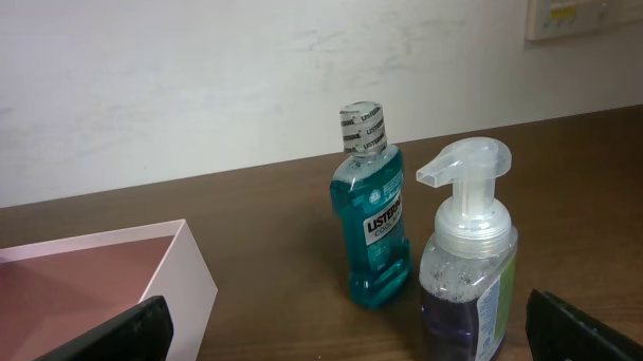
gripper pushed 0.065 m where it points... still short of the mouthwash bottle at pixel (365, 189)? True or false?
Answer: True.
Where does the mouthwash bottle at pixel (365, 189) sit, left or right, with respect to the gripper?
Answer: Right.
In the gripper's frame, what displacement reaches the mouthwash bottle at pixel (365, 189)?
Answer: 0.021 m right; 0.034 m down; 0.157 m forward.
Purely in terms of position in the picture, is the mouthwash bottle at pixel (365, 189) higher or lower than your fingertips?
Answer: Higher.
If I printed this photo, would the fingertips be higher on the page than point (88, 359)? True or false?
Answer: True.
